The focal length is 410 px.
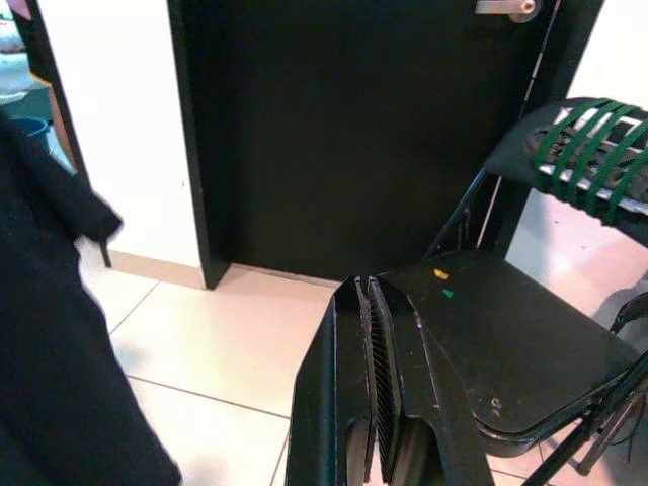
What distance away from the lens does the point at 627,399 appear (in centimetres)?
54.9

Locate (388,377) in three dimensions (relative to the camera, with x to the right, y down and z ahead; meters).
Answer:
(0.011, 0.025, 0.073)

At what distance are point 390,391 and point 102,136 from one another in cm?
108.7

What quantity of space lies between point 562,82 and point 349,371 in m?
0.860

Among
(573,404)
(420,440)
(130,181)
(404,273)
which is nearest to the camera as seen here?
(420,440)

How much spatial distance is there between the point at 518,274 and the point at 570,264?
173 mm

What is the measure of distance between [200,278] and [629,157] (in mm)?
975

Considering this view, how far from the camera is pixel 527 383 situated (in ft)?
1.832

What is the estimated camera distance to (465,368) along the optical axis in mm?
575

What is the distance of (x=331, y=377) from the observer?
0.071 m

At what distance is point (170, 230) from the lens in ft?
3.491

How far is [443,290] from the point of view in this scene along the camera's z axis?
71.4cm

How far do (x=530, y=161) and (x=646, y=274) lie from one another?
38.8 centimetres

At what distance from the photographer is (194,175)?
0.993 meters

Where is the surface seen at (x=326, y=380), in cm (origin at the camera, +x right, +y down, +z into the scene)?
(0.0, 2.4, 7.0)

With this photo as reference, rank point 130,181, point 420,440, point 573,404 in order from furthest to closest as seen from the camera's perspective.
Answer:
point 130,181 > point 573,404 > point 420,440

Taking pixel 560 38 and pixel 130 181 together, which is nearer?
pixel 560 38

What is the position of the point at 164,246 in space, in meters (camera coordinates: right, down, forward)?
(-0.428, 0.023, 1.094)

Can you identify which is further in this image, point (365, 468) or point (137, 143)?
point (137, 143)

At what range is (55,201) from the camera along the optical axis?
0.970ft

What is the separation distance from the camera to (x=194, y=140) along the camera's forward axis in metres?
0.955

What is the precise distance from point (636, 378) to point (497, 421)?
204 millimetres
